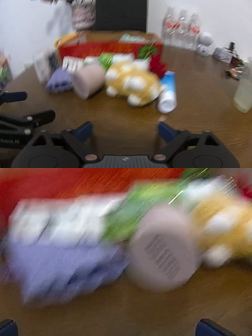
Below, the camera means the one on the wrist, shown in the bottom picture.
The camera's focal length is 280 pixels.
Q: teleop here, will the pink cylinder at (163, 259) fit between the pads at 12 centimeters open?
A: yes
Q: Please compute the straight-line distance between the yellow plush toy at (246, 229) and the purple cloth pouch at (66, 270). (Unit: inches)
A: 6.3
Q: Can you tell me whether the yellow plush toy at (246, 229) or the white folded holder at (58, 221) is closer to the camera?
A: yellow plush toy
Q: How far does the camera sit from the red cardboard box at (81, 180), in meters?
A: 0.326
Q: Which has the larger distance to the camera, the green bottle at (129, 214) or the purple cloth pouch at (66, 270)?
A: green bottle
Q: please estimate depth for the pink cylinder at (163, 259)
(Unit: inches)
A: 8.5
